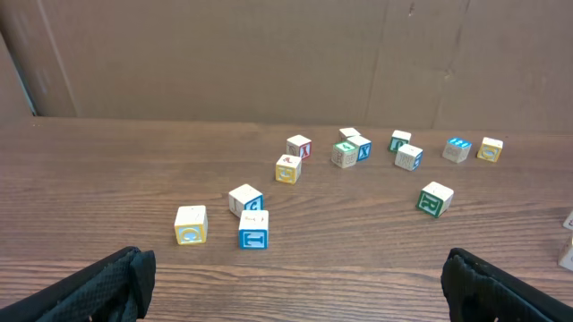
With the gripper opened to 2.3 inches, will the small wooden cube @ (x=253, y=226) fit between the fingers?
Yes
